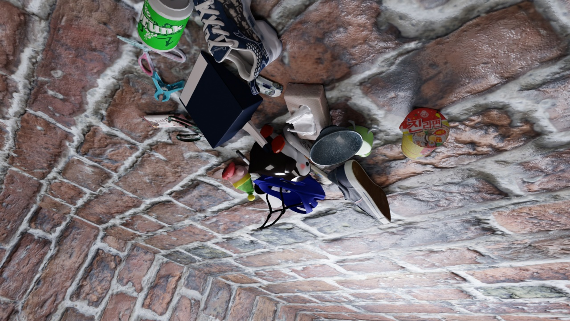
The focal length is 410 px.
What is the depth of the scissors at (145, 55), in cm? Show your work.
Opposite edges: (117, 37), (181, 50)
Real size across the line of sight ≈ 16.0 cm
Size in pixels = √((181 − 117)² + (50 − 37)²) = 65 px
Depth = focal length × real size ÷ size in pixels = 410 × 16.0 ÷ 65 = 100.9 cm
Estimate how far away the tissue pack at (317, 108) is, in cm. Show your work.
Opposite edges: (307, 83), (307, 139)
Real size across the line of sight ≈ 13.8 cm
Size in pixels = 139 − 83 = 56 px
Depth = focal length × real size ÷ size in pixels = 410 × 13.8 ÷ 56 = 101.0 cm
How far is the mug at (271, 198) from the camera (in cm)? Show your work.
Opposite edges: (252, 179), (286, 192)
Real size across the line of sight ≈ 12.6 cm
Size in pixels = √((286 − 252)² + (192 − 179)²) = 36 px
Depth = focal length × real size ÷ size in pixels = 410 × 12.6 ÷ 36 = 143.5 cm
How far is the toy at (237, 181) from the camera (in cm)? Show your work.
Opposite edges: (223, 170), (254, 197)
Real size across the line of sight ≈ 14.1 cm
Size in pixels = √((254 − 223)² + (197 − 170)²) = 41 px
Depth = focal length × real size ÷ size in pixels = 410 × 14.1 ÷ 41 = 141.0 cm
